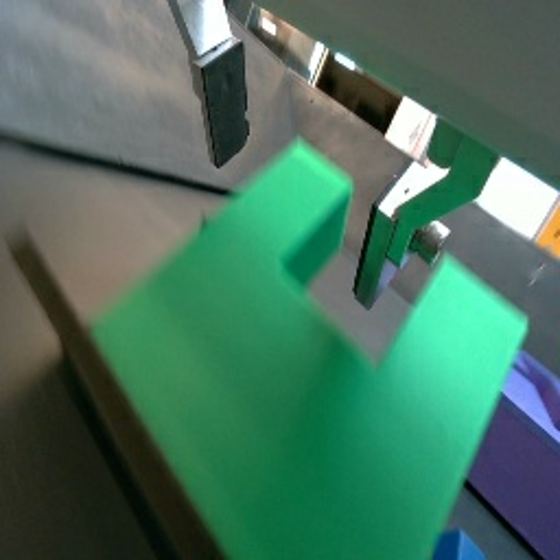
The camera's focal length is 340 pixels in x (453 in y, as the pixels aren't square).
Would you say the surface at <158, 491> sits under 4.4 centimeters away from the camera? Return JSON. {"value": false}
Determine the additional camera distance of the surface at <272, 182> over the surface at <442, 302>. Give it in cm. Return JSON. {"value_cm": 2.3}
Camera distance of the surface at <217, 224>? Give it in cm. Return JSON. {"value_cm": 12.4}
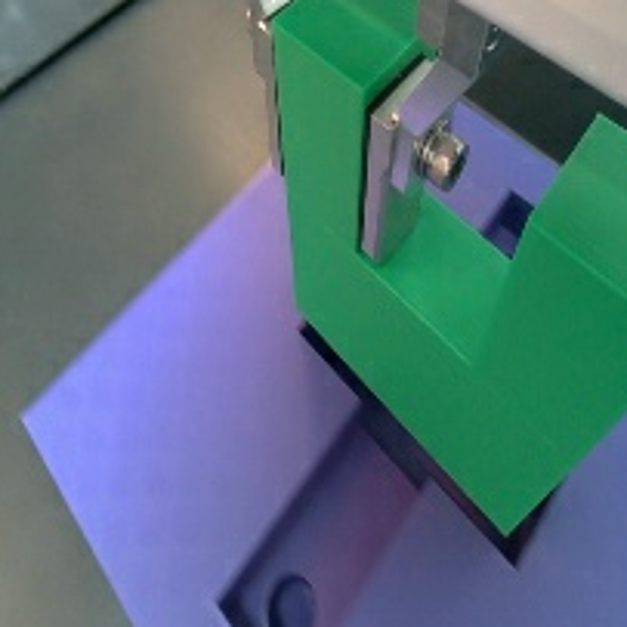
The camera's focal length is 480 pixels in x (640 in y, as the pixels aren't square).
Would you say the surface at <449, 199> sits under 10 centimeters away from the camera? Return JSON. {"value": false}
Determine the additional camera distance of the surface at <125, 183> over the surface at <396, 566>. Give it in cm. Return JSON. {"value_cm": 15.0}
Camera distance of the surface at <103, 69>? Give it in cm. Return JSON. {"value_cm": 36.5}
